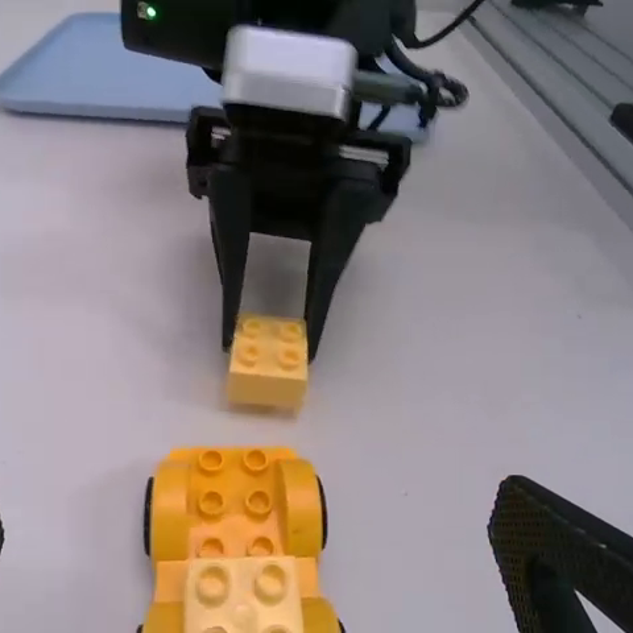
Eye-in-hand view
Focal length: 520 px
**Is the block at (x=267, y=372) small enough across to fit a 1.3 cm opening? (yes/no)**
No.

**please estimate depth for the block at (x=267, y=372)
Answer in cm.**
Maybe 21.2 cm.

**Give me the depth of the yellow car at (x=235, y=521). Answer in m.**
Maybe 0.172 m.

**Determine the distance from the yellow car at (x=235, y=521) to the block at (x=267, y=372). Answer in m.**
Looks like 0.062 m.

